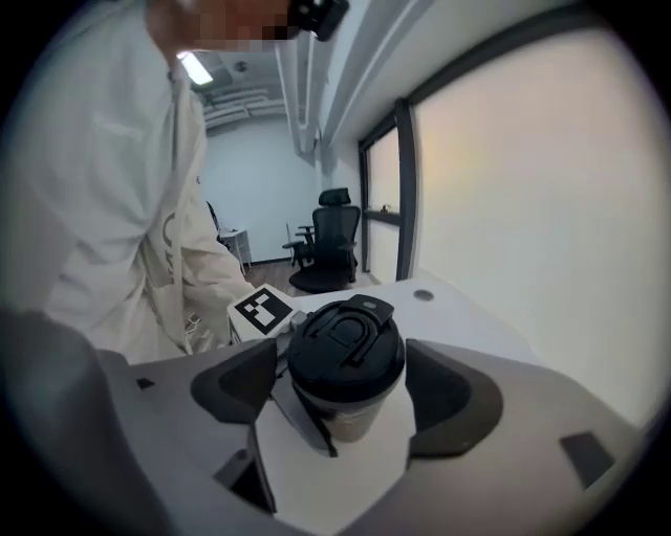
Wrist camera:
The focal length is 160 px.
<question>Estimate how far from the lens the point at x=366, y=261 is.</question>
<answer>I'd say 2.35 m.</answer>
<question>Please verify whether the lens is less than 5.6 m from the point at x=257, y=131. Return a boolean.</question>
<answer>True</answer>
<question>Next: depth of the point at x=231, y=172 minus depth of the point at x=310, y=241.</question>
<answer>0.59 m, approximately.</answer>
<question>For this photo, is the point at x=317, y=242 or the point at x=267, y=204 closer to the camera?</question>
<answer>The point at x=317, y=242 is closer to the camera.</answer>
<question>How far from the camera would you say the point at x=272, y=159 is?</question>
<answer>2.53 m from the camera.</answer>
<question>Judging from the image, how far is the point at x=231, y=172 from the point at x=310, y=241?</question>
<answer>It comes to 2.33 m.</answer>
